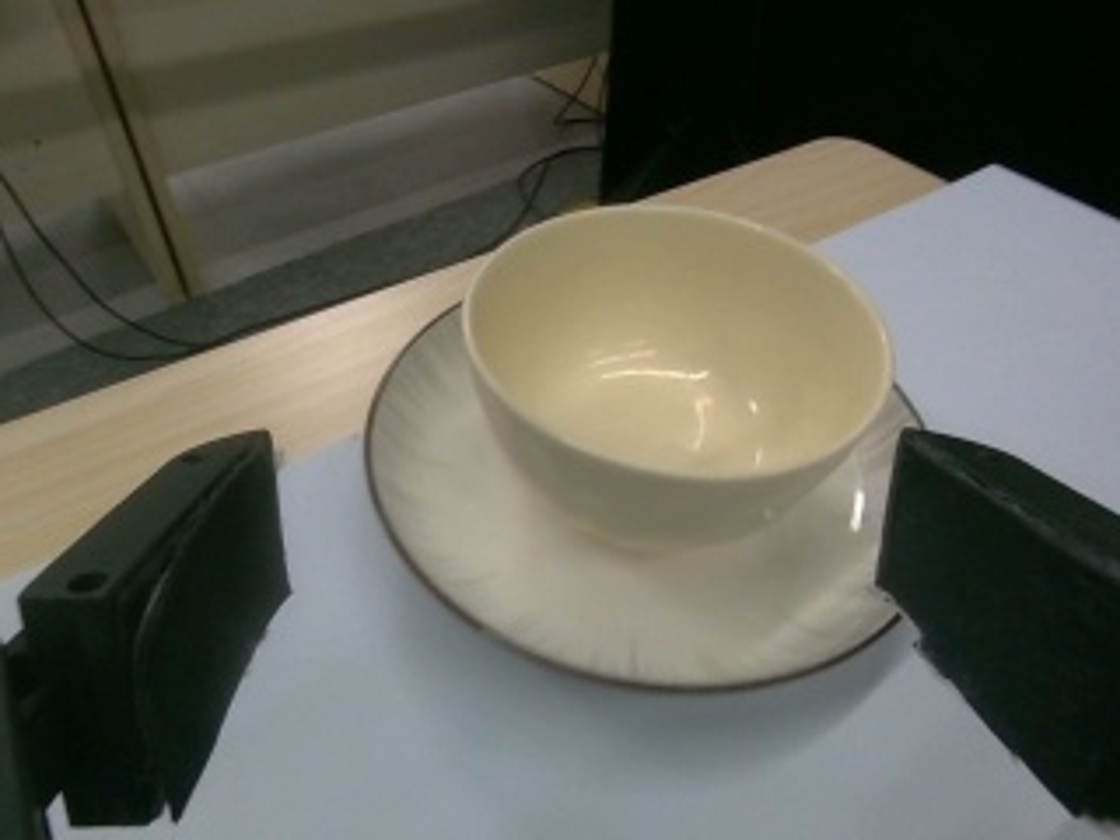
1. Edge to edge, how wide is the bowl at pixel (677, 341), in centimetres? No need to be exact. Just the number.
11
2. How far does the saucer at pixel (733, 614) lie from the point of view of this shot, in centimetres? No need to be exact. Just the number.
22
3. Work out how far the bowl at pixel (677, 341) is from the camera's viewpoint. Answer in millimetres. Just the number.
279
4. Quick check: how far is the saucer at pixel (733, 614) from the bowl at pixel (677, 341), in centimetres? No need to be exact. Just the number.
10
